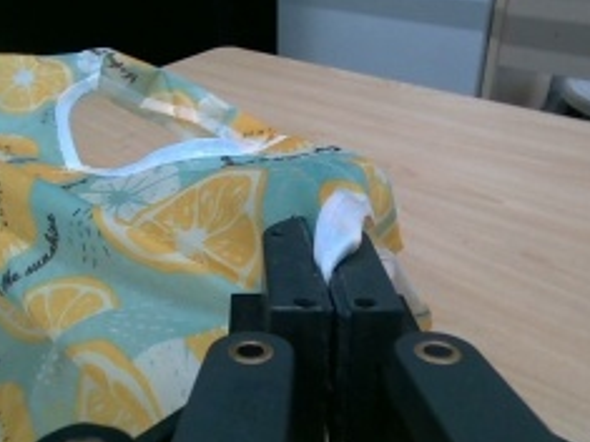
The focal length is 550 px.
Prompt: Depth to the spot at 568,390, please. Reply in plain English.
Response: The depth is 0.272 m.

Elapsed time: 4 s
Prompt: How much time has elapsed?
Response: 4 seconds have elapsed.

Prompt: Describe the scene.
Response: A black gripper is pinching a white piece of material next to a teal item printed with yellow citrus slices. The printed item has an opening edged in white and lies on a light wooden table. Behind the table there are dark and pale areas.

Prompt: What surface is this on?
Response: It is on a light wood-grain table.

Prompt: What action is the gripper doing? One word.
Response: Grasping

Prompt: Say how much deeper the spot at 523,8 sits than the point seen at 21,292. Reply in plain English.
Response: by 1.247 m

